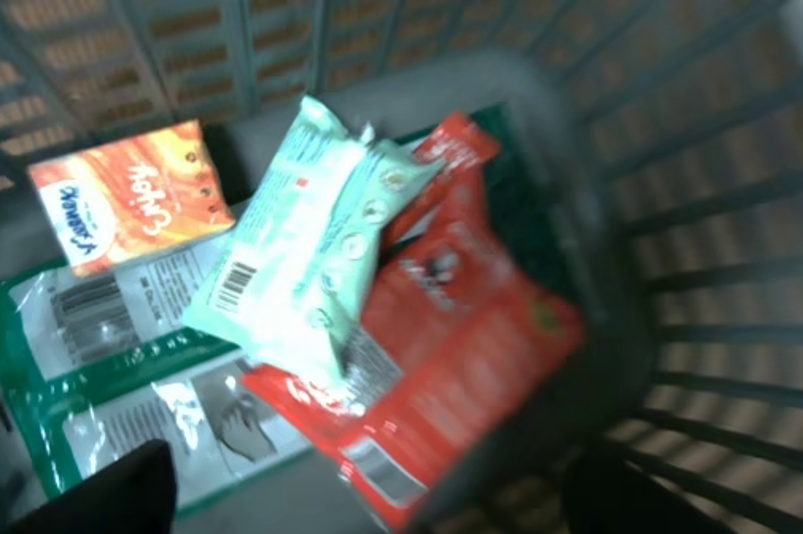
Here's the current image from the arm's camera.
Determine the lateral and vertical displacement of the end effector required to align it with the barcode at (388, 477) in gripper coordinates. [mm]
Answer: Move 11 mm right and 121 mm down.
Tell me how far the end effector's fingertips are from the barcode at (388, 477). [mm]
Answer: 166 mm, roughly.
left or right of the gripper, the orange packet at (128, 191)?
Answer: Left, as far as I can tell.
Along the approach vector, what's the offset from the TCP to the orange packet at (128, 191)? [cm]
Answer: Still 15 cm.
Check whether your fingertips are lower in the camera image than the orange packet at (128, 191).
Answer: Yes.
